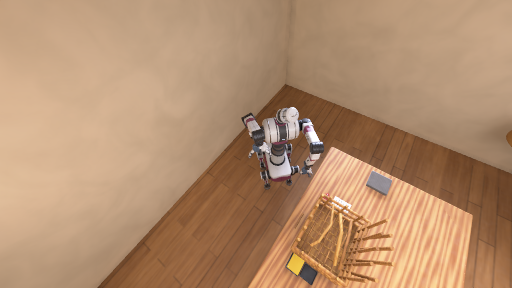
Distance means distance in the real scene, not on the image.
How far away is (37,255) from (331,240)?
2.39 meters

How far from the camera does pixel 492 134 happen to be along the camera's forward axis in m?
2.41

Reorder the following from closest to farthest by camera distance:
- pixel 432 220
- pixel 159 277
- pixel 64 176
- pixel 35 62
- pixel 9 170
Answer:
pixel 35 62
pixel 9 170
pixel 64 176
pixel 432 220
pixel 159 277

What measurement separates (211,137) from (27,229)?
1798mm

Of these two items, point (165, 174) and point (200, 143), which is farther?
point (200, 143)

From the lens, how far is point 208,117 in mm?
2397

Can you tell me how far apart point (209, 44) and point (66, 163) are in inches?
60.73

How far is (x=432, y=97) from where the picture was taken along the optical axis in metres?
2.52

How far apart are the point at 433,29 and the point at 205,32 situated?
2449 mm

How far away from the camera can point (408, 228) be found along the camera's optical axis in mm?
1677

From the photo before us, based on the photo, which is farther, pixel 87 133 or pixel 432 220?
pixel 432 220

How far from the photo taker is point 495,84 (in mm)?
2071

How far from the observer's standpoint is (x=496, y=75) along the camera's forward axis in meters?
2.02

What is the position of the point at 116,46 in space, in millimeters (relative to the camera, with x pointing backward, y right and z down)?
(-1264, -941, -657)

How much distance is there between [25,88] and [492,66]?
392.0cm

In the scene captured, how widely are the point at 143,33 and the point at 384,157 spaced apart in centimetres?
331.1

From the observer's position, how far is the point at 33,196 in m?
1.27

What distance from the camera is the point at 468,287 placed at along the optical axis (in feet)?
6.48

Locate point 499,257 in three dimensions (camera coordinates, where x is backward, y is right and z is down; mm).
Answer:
(-2097, 2724, 1270)

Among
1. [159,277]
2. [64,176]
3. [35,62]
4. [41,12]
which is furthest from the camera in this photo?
[159,277]

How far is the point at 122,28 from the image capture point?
1245mm

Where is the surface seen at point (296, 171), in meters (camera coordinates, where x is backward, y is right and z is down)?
(-2.307, 0.498, 0.338)
